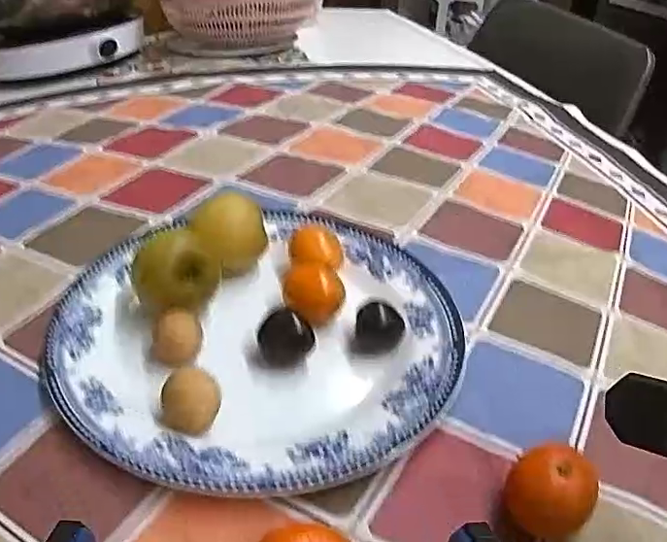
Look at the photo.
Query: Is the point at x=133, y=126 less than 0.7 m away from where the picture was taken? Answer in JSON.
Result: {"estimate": true}
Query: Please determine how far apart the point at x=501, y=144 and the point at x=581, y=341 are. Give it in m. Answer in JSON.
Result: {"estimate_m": 0.305}
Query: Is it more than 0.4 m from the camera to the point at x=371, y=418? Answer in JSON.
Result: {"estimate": false}
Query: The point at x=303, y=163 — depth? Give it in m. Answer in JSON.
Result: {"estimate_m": 0.501}
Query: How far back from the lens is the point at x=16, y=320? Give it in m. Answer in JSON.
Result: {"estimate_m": 0.315}
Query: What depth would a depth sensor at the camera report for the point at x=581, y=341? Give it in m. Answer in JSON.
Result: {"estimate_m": 0.337}
